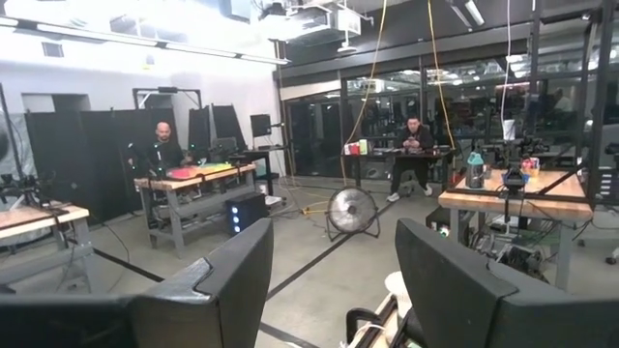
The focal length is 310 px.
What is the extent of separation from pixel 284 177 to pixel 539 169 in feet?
13.251

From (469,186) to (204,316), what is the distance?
7.922ft

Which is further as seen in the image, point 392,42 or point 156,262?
point 392,42

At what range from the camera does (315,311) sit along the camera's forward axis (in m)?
2.331

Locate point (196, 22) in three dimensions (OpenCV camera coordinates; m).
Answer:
(-1.656, -2.232, 4.492)

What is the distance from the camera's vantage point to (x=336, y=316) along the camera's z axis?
89.10 inches

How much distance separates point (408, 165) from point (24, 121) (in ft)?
16.155

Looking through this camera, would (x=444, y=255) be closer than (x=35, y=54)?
Yes

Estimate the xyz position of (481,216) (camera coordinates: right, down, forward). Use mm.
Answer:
(1550, 356, 2843)

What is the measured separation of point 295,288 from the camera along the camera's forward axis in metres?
2.665

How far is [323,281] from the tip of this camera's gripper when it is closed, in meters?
2.779

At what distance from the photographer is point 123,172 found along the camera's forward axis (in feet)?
13.956

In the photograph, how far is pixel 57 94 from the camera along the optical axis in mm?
3990

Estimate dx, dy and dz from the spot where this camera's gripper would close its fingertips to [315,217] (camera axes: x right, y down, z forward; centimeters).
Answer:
(5.0, 53.9, 427.8)

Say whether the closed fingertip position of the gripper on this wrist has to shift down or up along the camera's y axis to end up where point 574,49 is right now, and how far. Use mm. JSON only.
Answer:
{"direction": "up", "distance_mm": 1457}

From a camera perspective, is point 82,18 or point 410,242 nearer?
point 410,242

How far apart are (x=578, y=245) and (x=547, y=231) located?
1.996 feet

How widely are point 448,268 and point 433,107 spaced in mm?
5258

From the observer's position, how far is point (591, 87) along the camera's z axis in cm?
251.2

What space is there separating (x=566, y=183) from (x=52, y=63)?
558.0cm

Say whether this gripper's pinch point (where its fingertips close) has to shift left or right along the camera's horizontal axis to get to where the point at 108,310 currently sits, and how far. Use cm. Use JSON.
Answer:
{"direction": "left", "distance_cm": 3.2}

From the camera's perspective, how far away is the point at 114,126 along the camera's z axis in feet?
13.669

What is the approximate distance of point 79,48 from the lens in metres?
4.160

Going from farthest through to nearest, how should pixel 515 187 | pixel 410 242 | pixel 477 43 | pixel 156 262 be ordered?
pixel 477 43, pixel 156 262, pixel 515 187, pixel 410 242

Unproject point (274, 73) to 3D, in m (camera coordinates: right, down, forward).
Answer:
(-0.734, -2.033, 6.163)

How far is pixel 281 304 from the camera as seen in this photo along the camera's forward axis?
8.016 feet

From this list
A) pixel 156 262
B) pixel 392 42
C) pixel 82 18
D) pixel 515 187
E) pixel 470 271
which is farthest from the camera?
pixel 392 42
